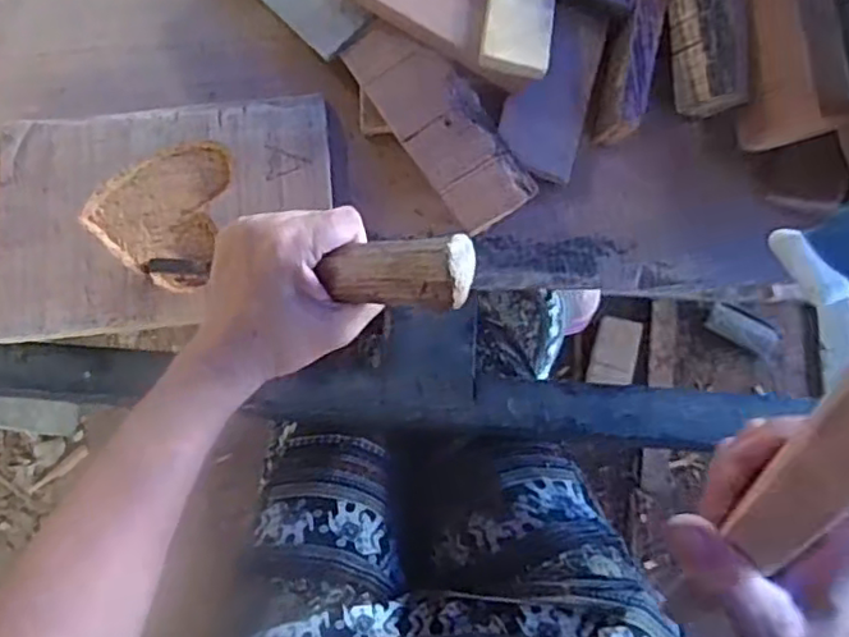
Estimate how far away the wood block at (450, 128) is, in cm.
46.9
